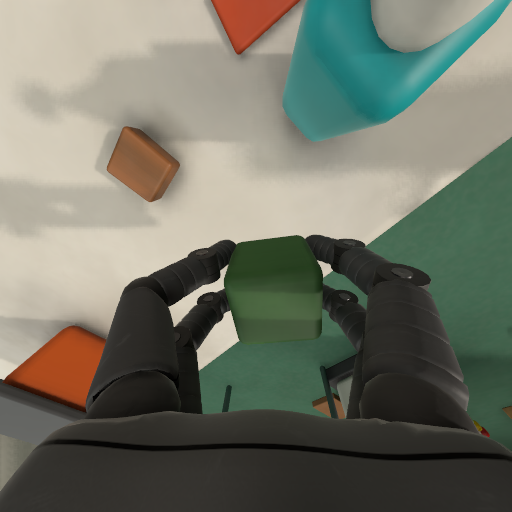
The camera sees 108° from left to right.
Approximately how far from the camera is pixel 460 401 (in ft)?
0.119

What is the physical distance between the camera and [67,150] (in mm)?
237

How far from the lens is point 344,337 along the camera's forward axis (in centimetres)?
157.7

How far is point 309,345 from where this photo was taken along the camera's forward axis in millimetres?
1652

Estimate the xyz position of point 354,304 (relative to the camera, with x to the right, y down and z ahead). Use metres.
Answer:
(0.059, 0.029, 0.111)

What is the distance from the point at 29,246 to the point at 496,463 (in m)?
0.503

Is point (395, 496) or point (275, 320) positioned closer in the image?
point (395, 496)

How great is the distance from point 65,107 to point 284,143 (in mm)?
259

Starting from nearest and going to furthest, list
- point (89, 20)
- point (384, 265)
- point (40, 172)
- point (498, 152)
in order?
point (384, 265), point (89, 20), point (40, 172), point (498, 152)

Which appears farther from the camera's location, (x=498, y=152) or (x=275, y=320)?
(x=498, y=152)

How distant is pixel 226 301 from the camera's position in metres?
0.128

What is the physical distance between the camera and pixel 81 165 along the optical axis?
0.803 ft

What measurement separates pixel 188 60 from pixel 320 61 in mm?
188

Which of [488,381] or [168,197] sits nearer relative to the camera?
[168,197]

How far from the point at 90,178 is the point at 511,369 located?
120.91 inches

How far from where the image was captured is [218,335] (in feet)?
1.280

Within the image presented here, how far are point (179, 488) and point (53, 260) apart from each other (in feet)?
1.495

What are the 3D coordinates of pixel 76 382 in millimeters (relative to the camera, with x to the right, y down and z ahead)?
(-326, 230, 336)

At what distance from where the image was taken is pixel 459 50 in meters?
0.070

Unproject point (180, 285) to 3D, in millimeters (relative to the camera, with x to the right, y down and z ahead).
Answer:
(-35, 14, 86)

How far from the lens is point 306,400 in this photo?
2102mm

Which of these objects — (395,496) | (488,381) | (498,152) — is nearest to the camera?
(395,496)

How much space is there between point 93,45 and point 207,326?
0.989ft
